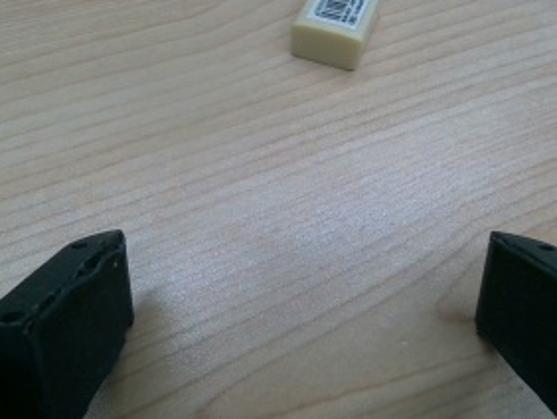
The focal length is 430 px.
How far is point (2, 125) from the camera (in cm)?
13.0
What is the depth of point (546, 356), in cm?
7.3
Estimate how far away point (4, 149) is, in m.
0.125
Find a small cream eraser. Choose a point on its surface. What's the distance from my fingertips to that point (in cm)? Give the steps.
Where the fingertips would meet: at (299, 258), depth ≈ 11.4 cm
Small cream eraser: at (336, 18), depth ≈ 13.3 cm
Ahead = object depth − fingertip depth = 13.3 − 11.4 = 1.9 cm
Right of the fingertips ≈ 1.3 cm
Down from the fingertips ≈ -7.3 cm
Straight-line distance = √(ahead² + right² + down²) = √(1.9² + 1.3² + (-7.3)²) = 7.7 cm
